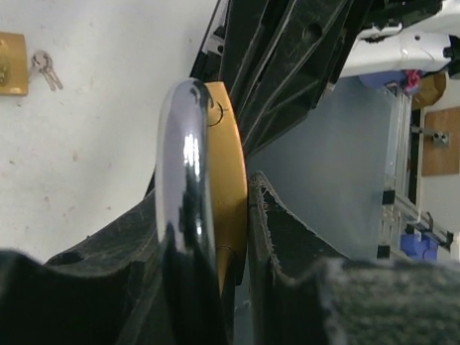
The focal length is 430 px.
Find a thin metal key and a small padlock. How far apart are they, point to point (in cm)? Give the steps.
Thin metal key: pixel (41, 61), depth ≈ 48.0 cm
Small padlock: pixel (0, 52), depth ≈ 43.8 cm
Gap across the image ≈ 2.4 cm
Depth gap = 48.0 − 43.8 = 4.2 cm
Total distance = √(gap across the image² + depth gap²) = √(2.4² + 4.2²) = 4.8 cm
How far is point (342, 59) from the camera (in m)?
0.235
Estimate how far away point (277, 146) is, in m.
0.715
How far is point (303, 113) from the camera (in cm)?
24.1
